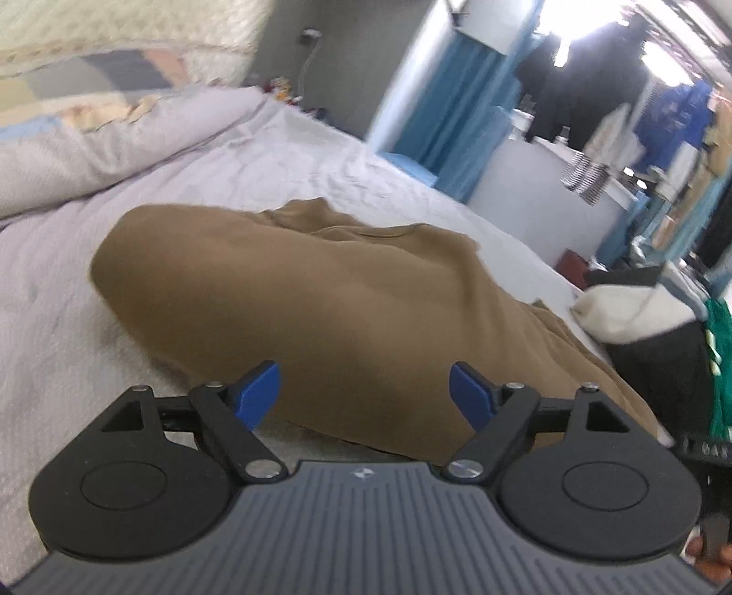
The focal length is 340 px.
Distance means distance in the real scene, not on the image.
What's the distance between the spot at pixel x=391, y=97 and the spot at pixel x=308, y=46?
1.5 ft
nearer the camera? the spot at pixel x=557, y=148 or the spot at pixel x=391, y=97
The spot at pixel x=391, y=97
Next, the distance between the spot at pixel x=557, y=148 and the spot at pixel x=381, y=49.
4.4 ft
Between the spot at pixel x=245, y=363 and the spot at pixel x=381, y=49, which is further from where the shot was taken?
The spot at pixel x=381, y=49
